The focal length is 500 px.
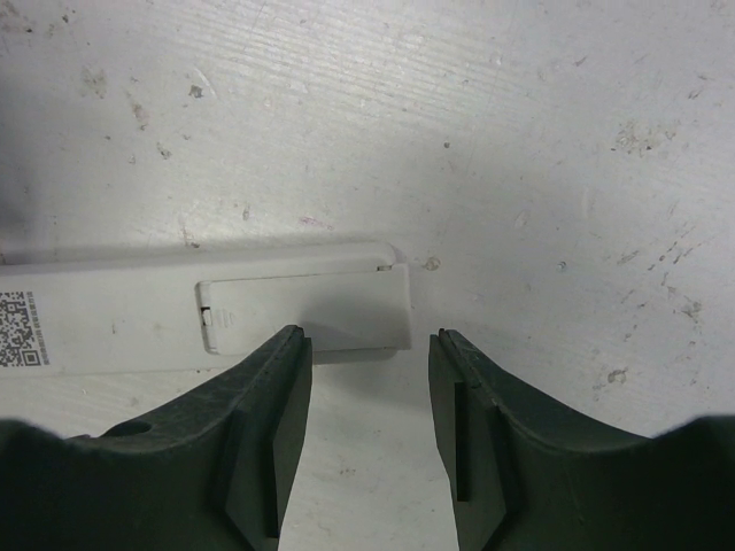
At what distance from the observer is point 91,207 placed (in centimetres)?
17.1

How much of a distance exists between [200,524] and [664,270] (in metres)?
0.161

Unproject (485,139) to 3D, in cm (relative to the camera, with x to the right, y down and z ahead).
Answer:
(3.7, -4.3, 15.7)

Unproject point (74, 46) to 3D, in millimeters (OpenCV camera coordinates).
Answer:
(-93, -72, 158)

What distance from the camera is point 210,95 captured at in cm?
15.9

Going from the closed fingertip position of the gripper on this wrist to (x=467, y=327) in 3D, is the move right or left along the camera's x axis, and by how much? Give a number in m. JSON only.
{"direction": "right", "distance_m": 0.035}

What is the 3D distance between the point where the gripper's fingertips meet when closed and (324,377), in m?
0.040

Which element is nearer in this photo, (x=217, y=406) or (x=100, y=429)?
(x=217, y=406)

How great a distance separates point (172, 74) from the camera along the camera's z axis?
15.8 cm

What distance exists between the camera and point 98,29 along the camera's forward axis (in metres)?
0.156

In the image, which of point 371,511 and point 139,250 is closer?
point 139,250

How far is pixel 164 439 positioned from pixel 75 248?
0.135 meters

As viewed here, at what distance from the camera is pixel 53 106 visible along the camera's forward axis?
0.163m

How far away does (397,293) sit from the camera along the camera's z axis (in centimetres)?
14.8

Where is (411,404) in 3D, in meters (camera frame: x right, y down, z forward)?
(0.016, 0.047, 0.182)

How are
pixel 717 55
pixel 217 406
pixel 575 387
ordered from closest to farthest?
pixel 217 406 → pixel 717 55 → pixel 575 387

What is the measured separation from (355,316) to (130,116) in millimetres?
98

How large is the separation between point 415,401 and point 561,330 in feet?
0.188

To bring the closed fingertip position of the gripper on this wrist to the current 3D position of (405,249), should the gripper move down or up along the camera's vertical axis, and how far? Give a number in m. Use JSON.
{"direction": "up", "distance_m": 0.027}

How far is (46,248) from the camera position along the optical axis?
0.176m

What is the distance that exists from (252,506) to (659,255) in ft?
0.484

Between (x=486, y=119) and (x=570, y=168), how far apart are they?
0.031 metres

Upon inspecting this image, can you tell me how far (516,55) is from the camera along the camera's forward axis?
0.493 feet

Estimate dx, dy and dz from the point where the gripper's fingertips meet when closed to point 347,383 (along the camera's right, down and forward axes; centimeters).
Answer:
(-0.8, 2.1, 3.2)

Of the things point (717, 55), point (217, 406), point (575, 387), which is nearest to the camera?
point (217, 406)

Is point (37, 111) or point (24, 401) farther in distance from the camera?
point (24, 401)

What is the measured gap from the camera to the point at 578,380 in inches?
6.90
